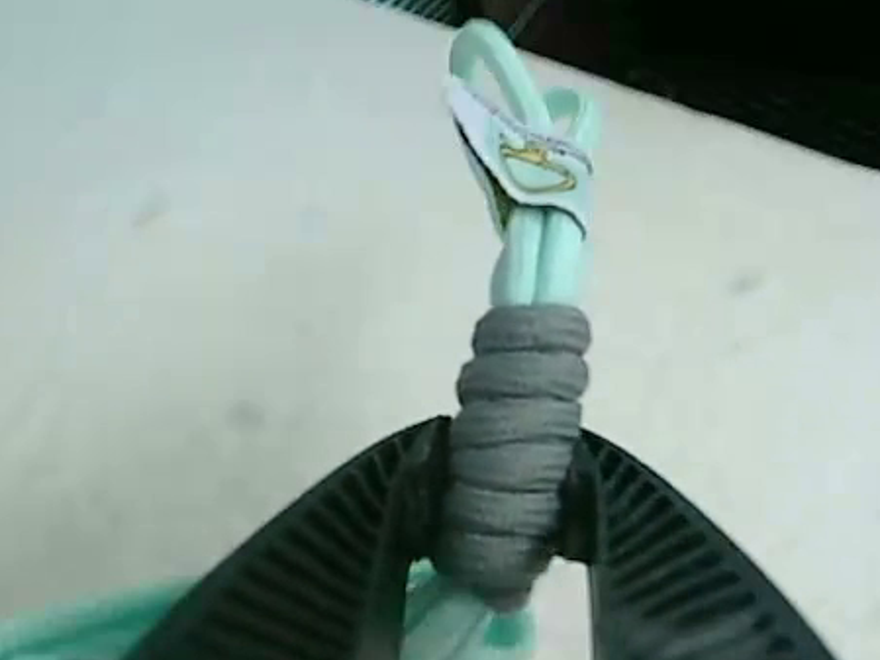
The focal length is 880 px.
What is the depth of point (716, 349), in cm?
38.1
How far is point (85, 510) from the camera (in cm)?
32.4
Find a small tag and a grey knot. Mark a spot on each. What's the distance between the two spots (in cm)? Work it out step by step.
Small tag: pixel (526, 167), depth ~ 14.4 cm
Grey knot: pixel (518, 424), depth ~ 13.0 cm
Difference in the image plane ~ 4.0 cm
Depth difference = 14.4 - 13.0 = 1.4 cm
Distance = sqrt(difference in the image plane**2 + depth difference**2) = sqrt(4.0**2 + 1.4**2) = 4.2 cm
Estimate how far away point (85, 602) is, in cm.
30.2
